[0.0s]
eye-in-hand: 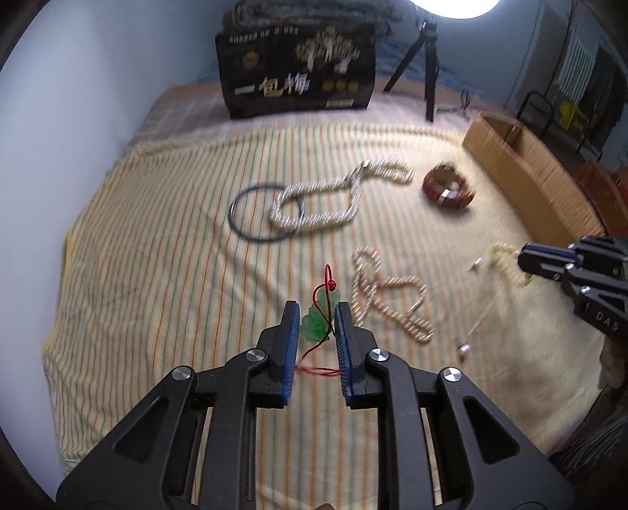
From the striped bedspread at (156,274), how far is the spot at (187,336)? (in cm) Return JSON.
{"value_cm": 7}
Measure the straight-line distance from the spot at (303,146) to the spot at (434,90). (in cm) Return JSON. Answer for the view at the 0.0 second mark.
{"value_cm": 28}
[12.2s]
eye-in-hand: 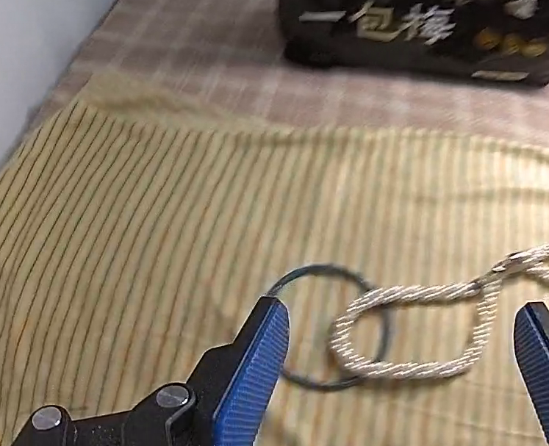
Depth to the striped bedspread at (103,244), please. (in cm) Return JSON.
{"value_cm": 27}
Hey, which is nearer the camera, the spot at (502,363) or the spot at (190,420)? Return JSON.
{"value": "spot at (190,420)"}
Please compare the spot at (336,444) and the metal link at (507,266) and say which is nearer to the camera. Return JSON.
{"value": "spot at (336,444)"}
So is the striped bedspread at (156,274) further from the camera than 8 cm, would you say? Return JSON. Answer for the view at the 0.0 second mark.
{"value": true}
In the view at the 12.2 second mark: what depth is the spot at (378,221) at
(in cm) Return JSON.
{"value_cm": 27}
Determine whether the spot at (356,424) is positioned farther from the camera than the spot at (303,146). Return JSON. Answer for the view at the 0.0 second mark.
{"value": false}
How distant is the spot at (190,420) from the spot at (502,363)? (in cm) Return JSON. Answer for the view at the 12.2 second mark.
{"value_cm": 20}
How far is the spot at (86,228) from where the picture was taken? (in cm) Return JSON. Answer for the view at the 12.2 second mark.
{"value_cm": 28}
